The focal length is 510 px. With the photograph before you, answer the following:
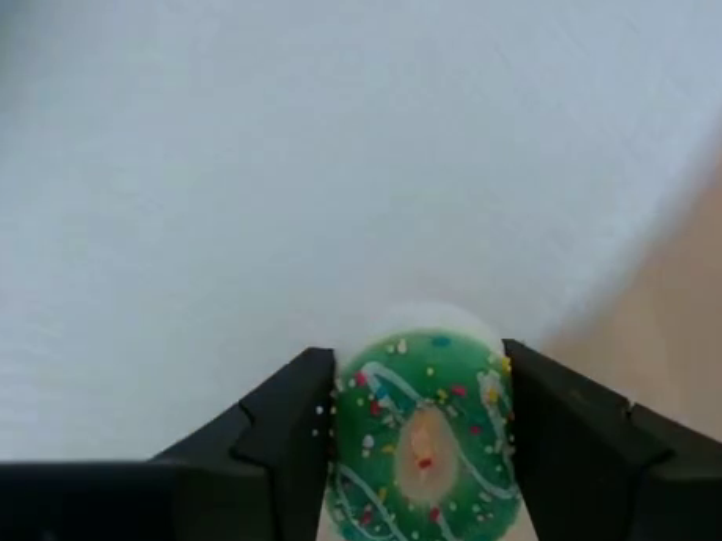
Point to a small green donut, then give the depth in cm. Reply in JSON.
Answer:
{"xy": [422, 432], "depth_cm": 8.5}

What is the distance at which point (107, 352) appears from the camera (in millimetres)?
128

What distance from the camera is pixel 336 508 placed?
90mm

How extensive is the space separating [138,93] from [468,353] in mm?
107

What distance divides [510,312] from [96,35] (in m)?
0.13

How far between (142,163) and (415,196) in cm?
7.1

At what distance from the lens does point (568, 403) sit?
7.4 centimetres

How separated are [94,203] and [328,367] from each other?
8.3 centimetres

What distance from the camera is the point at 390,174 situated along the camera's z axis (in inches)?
4.97

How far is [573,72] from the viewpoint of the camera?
0.404 ft

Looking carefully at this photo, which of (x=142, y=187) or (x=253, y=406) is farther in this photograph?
(x=142, y=187)

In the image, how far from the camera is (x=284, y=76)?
12.9cm

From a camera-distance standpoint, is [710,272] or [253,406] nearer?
[253,406]

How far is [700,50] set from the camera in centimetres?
12.1

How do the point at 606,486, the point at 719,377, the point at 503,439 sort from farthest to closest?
the point at 719,377
the point at 503,439
the point at 606,486

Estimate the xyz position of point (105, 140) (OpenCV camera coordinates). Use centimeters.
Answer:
(-6.6, -3.4, 13.2)

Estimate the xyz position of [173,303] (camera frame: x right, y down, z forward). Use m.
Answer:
(-0.047, 0.008, 0.128)

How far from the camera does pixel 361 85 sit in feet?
0.42
